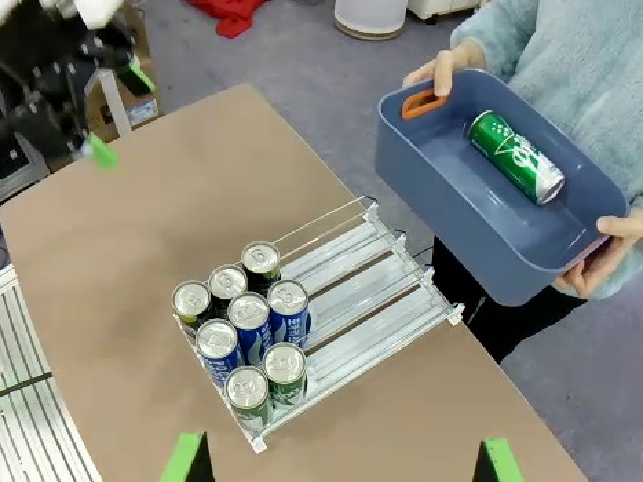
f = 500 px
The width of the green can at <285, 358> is 5 centimeters.
